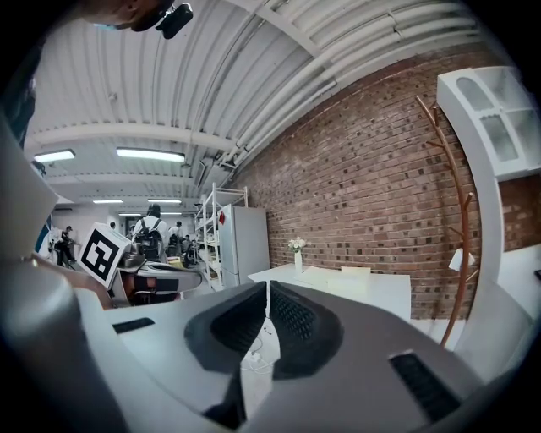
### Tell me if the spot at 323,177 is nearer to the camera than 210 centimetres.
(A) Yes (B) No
A

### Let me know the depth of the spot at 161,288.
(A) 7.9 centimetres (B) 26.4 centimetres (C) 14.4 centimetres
C

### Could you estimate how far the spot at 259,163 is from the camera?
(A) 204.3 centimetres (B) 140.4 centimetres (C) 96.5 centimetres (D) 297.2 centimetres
A

